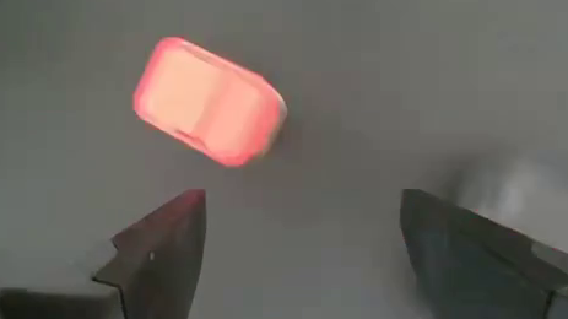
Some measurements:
In camera coordinates, the surface at (227, 9) has a depth of 276 mm.
From where the picture was taken, the surface at (301, 52) is about 275 mm away.
From the lens, the surface at (561, 151) is about 267 mm away.
In this photo, of the surface at (101, 173) and the surface at (168, 308), the more distant one is the surface at (101, 173).
The distance from the camera to the surface at (138, 26) is 282 mm.
The distance from the camera to the surface at (330, 147) is 278 mm.
